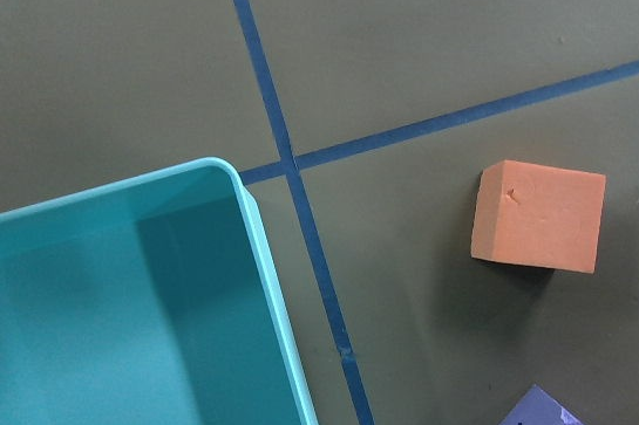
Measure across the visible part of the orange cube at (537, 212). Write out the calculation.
Real span ≈ 5.9 cm
Endpoints: (531, 265), (544, 166)
Apparent span = √((544 − 531)² + (265 − 166)²) = 100 px
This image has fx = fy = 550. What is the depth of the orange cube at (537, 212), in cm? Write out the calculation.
Distance = focal length × real span / apparent span = 550 × 5.9 / 100 = 32.5 cm
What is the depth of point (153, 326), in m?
0.36
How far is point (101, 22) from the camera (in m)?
0.36
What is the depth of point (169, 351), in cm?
36.4
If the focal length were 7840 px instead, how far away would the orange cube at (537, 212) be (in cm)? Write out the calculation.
Distance = focal length × real span / apparent span = 7840 × 5.9 / 100 = 462.6 cm
